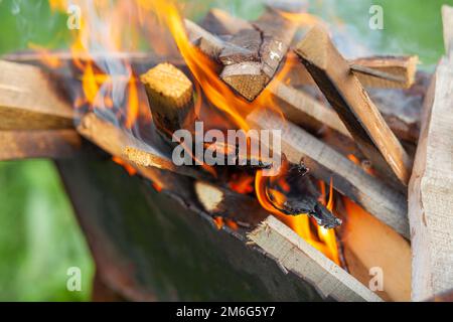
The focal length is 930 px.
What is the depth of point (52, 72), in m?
1.161
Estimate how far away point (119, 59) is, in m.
1.157
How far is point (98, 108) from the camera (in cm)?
111.2
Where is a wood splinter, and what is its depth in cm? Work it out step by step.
Location: (353, 105)
Opposite edges: (307, 34), (406, 183)
Apparent size = √((406 − 307)² + (183 − 34)²) = 179 px
Real size ≈ 18.0 cm
Distance = focal length × real size ÷ apparent size = 930 × 18.0 ÷ 179 = 93.5 cm
